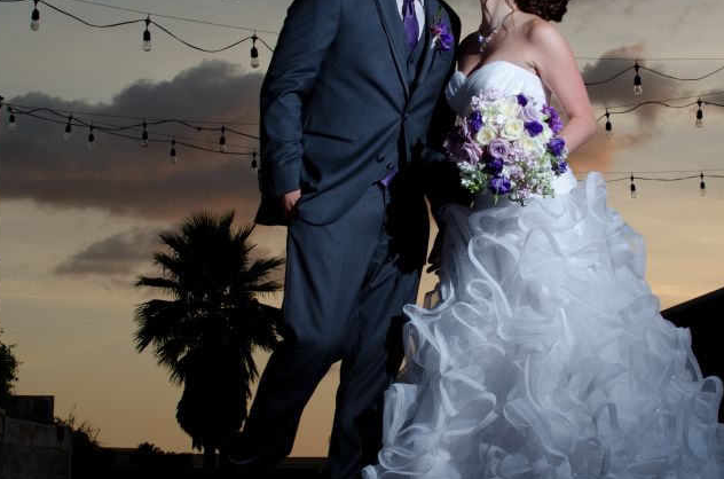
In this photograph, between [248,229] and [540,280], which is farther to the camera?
[248,229]

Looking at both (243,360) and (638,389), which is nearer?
(638,389)

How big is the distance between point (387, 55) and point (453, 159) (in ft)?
1.70

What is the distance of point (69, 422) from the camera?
40.0 metres

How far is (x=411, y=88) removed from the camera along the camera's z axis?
551 centimetres

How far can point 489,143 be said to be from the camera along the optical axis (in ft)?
17.4

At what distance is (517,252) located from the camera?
17.5ft

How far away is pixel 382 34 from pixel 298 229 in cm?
88

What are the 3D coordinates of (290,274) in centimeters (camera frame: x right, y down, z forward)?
(-28, 14, 518)

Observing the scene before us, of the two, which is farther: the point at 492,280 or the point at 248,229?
the point at 248,229

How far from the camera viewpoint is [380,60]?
5333 millimetres

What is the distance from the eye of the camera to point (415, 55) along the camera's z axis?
18.1ft

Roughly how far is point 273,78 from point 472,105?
0.87 m

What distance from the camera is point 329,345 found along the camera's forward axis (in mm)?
5218

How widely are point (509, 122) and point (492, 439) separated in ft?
4.21

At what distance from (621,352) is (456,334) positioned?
0.65 m

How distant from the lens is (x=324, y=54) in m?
5.33

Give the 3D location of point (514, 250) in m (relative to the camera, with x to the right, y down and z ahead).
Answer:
(0.62, 0.04, 5.35)

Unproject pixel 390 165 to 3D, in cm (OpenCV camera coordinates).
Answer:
(11, -30, 535)

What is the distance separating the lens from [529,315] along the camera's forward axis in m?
5.21

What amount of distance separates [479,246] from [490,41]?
101 cm
